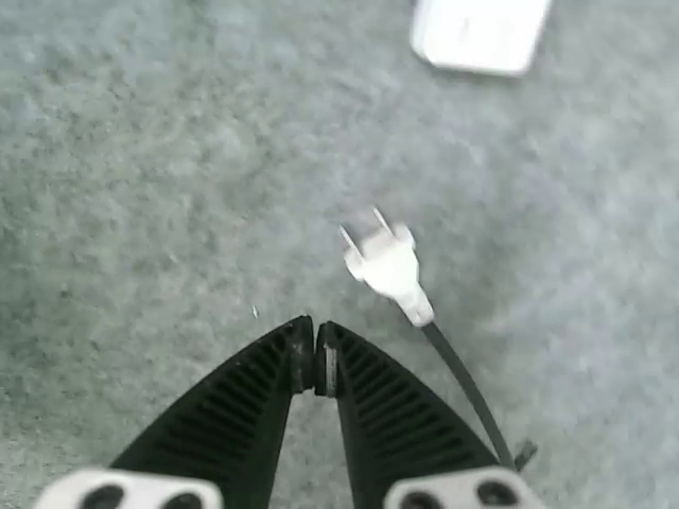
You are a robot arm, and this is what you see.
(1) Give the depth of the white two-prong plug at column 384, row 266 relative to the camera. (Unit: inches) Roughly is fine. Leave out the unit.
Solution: 7
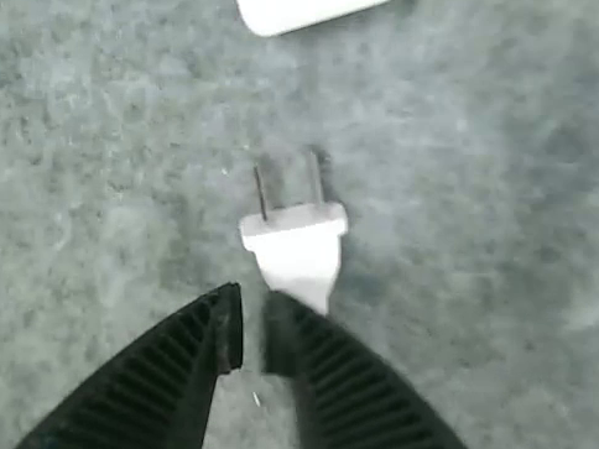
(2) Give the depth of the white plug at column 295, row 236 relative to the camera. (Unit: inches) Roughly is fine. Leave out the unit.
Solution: 5
